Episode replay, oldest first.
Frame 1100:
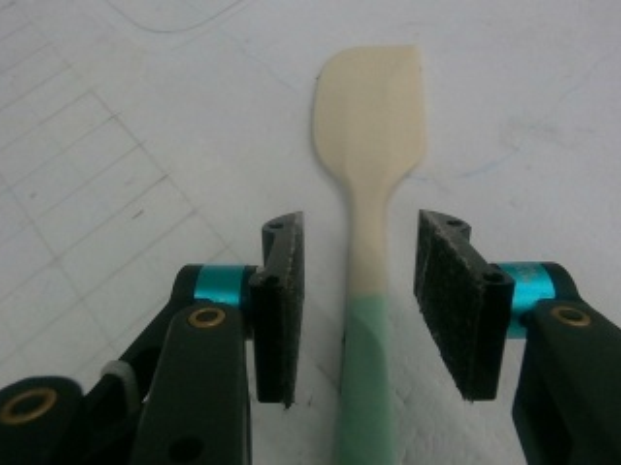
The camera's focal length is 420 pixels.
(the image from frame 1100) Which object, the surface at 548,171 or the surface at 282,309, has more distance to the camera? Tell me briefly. The surface at 548,171 is the farther one.
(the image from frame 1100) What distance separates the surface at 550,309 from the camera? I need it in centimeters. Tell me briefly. Roughly 6.9cm from the viewpoint.
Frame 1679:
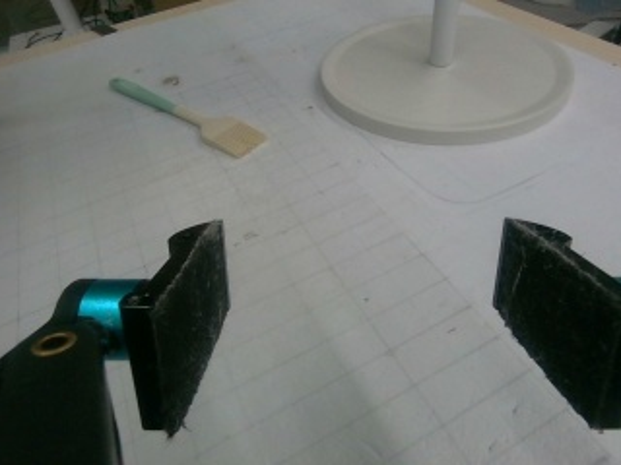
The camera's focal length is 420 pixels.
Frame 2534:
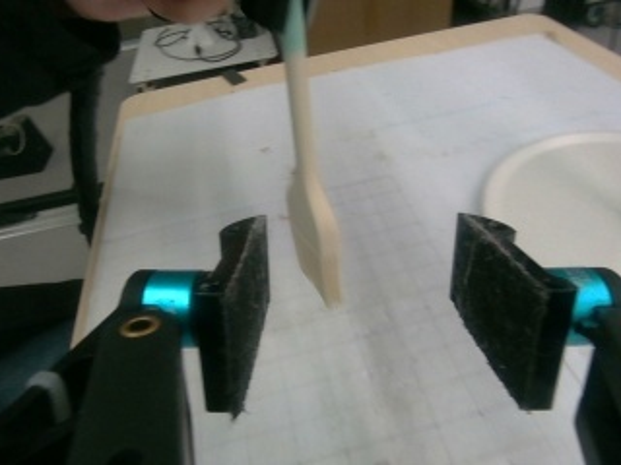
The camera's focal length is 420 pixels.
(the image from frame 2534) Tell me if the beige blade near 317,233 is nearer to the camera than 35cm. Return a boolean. true
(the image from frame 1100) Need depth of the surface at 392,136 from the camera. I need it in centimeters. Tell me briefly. The surface at 392,136 sits about 15.6cm away.
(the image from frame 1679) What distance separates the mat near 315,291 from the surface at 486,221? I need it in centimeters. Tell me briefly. ~11.0cm
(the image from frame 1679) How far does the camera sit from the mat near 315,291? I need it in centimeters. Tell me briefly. Approximately 22.6cm.
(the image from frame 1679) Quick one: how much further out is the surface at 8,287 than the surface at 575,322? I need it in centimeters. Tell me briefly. My estimate is 17.8cm.
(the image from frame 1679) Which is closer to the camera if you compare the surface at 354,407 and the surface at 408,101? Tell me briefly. The surface at 354,407 is closer.
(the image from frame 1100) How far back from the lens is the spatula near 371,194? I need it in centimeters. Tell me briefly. I'd estimate 14.8cm.
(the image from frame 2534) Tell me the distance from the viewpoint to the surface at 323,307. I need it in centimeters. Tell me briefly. Approximately 26.8cm.
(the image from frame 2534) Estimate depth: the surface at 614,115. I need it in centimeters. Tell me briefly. Estimated at 37.4cm.
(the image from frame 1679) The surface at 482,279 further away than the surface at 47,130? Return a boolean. false
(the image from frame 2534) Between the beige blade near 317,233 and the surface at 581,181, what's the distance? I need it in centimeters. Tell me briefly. Around 25.2cm.
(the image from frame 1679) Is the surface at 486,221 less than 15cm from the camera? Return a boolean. false
